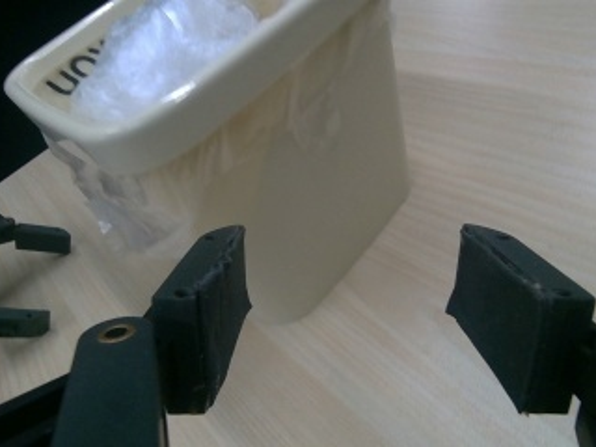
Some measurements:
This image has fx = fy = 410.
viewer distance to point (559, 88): 11.1 inches
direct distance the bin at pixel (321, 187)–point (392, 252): 2.8 inches
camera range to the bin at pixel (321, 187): 7.8 inches
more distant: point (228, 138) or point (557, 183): Point (557, 183)
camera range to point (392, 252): 9.5 inches
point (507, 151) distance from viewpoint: 10.3 inches
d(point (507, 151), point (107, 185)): 9.4 inches
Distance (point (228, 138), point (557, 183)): 7.8 inches
